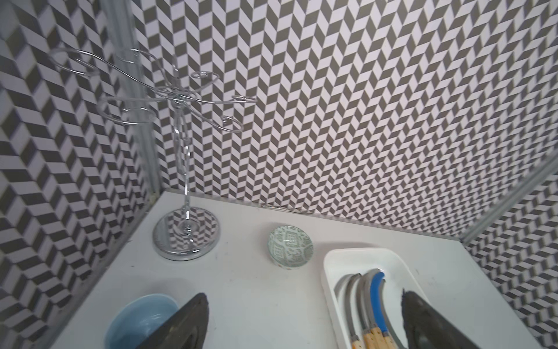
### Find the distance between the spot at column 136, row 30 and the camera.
394 mm

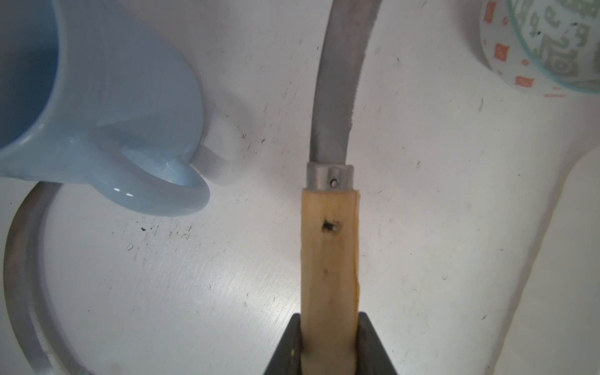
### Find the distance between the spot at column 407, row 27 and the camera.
161 mm

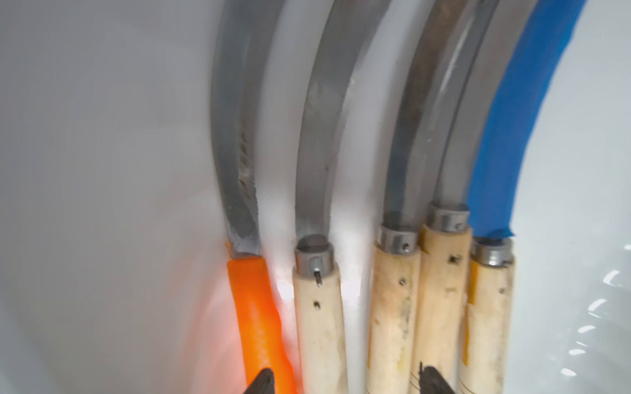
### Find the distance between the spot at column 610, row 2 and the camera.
107 mm

